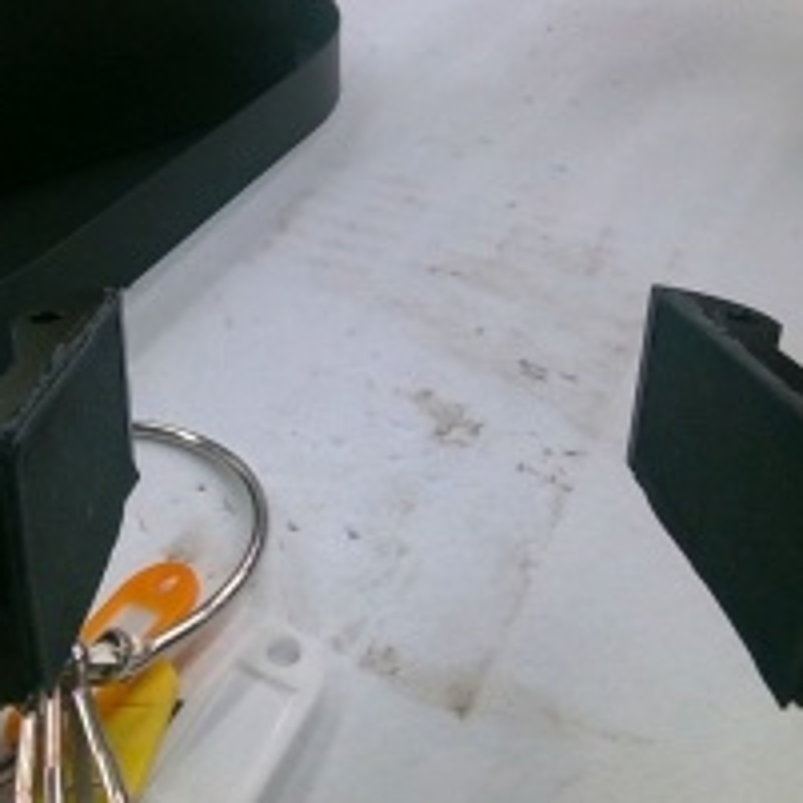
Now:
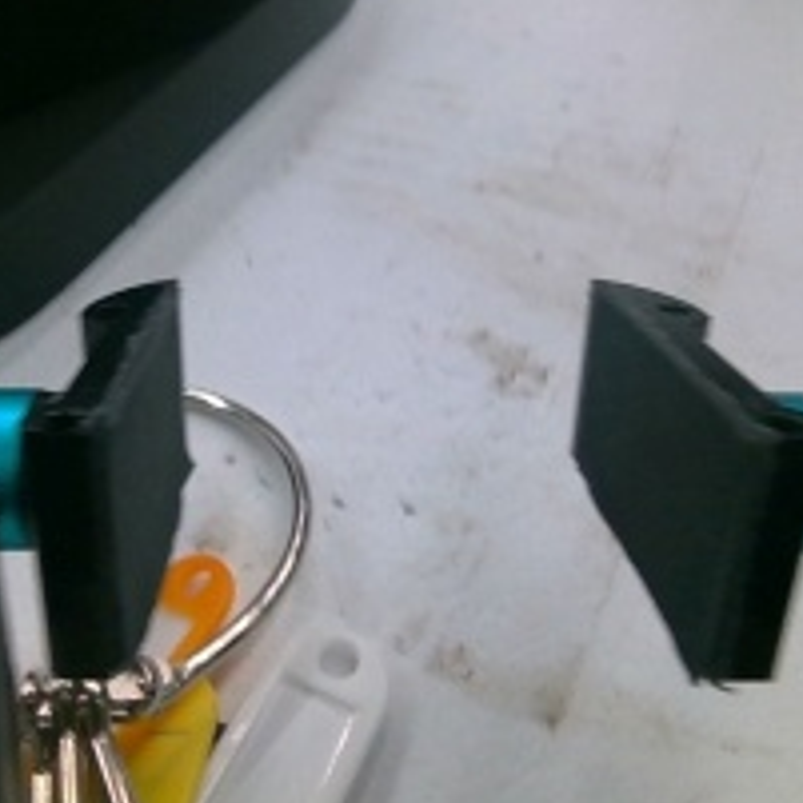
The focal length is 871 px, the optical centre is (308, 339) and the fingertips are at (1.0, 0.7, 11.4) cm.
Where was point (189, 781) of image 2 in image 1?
[149, 745]
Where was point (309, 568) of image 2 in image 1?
[263, 578]
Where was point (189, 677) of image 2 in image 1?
[156, 651]
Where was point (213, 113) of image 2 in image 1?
[206, 194]
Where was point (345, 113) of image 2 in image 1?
[321, 201]
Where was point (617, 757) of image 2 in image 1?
[514, 741]
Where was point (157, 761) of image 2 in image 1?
[123, 725]
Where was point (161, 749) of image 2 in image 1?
[127, 716]
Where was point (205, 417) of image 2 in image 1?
[182, 451]
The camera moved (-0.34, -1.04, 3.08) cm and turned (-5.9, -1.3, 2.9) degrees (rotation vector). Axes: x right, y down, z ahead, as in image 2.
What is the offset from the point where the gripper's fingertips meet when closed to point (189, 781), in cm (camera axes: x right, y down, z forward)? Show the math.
In image 1: (149, 745)
Lens distortion: small
Corrected for the turn = (149, 745) rotated by (5.9, 1.3, -2.9) degrees = (193, 646)
Parallax in y = 646 − 781 = -135 px
Pixels from centre = 646 − 339 = 307 px
Depth = (focal length × move down − pixels from centre × move ahead) ÷ parallax = (871 × (-1.04) − 307 × 3.08) ÷ (-135) = (-905.84 − 945.56) ÷ (-135) = -1851.4 ÷ (-135) = 13.7 cm
Right of the camera = (x − centre x) × depth ÷ focal length = (189 − 308) × 13.7 ÷ 871 = -1.9 cm
Down from the camera = (y − centre y) × depth ÷ focal length = (781 − 339) × 13.7 ÷ 871 = 7.0 cm
From the fingertips = (right, down, depth) − fingertips = (-1.9, 7.0, 13.7) − (1.0, 0.7, 11.4) = (-2.9, 6.3, 2.3) cm
Would the fingertips close on that exact spot? no
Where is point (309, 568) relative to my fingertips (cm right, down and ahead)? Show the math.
In image 1: (263, 578)
Lens distortion: small
Corrected for the turn = (263, 578) rotated by (5.9, 1.3, -2.9) degrees = (293, 485)
Parallax in y = 485 − 568 = -83 px
Pixels from centre = 485 − 339 = 146 px
Depth = (focal length × move down − pixels from centre × move ahead) ÷ parallax = (871 × (-1.04) − 146 × 3.08) ÷ (-83) = (-905.84 − 449.68) ÷ (-83) = -1355.52 ÷ (-83) = 16.3 cm
Right of the camera = (x − centre x) × depth ÷ focal length = (309 − 308) × 16.3 ÷ 871 = 0.0 cm
Down from the camera = (y − centre y) × depth ÷ focal length = (568 − 339) × 16.3 ÷ 871 = 4.3 cm
From the fingertips = (right, down, depth) − fingertips = (0.0, 4.3, 16.3) − (1.0, 0.7, 11.4) = (-1.0, 3.6, 4.9) cm
Would the fingertips close on that exact spot? no
